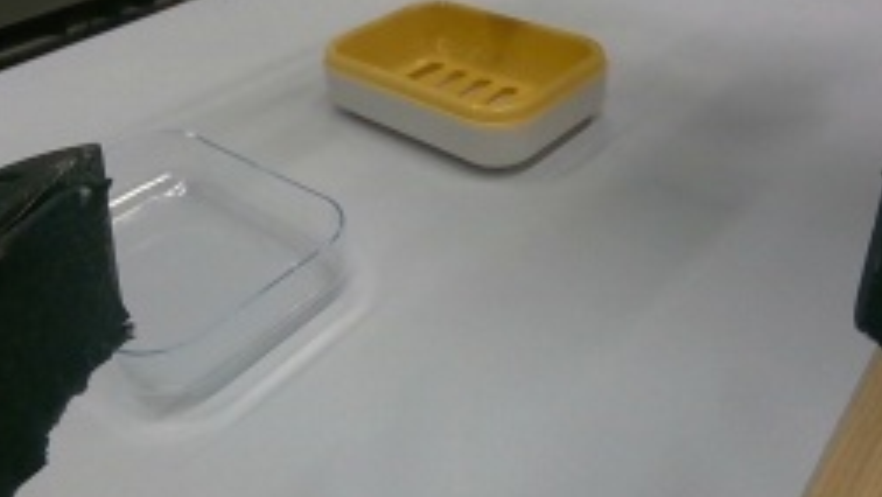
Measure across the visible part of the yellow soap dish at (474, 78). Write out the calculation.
Real size ≈ 13.7 cm
Opposite edges: (331, 48), (588, 115)
Size in pixels = √((588 - 331)² + (115 - 48)²) = 266 px
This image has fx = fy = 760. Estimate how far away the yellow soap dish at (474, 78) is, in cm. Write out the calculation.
Depth = focal length · real size / size in pixels = 760 · 13.7 / 266 = 39.1 cm
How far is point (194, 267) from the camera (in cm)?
30.8
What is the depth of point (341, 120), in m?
0.405
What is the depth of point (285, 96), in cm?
43.4
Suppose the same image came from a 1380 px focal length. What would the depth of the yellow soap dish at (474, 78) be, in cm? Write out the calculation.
Depth = focal length · real size / size in pixels = 1380 · 13.7 / 266 = 71.1 cm
